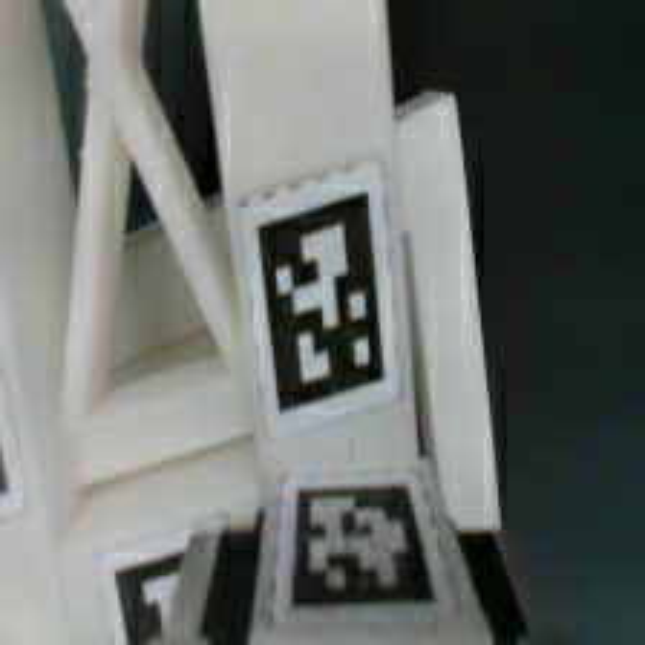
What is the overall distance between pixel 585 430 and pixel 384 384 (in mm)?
142

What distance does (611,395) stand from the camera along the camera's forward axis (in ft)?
0.615

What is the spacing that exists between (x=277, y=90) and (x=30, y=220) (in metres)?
0.054

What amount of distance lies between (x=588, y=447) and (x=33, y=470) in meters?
0.196

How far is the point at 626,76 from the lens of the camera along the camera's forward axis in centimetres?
16.7

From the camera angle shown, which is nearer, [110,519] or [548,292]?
[110,519]

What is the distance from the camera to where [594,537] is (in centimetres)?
19.7

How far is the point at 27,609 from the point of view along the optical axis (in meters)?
0.092

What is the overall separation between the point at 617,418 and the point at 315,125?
16.9cm

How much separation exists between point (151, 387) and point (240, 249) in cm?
3.2

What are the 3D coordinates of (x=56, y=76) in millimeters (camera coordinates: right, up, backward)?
(-98, 49, -165)

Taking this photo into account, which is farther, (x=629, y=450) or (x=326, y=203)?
(x=629, y=450)

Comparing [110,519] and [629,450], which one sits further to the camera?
[629,450]

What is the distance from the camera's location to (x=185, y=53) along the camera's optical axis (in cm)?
16.2

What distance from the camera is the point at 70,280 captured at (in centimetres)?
10.1

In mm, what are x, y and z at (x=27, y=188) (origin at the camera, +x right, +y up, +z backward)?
(-61, 15, -92)

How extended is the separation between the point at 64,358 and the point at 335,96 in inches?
2.55

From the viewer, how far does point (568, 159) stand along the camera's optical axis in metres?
0.172

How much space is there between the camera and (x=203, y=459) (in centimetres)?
9.8

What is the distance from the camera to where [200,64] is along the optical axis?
0.162 meters

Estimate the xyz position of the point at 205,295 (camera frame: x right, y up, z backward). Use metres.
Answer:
(-0.025, 0.003, -0.094)
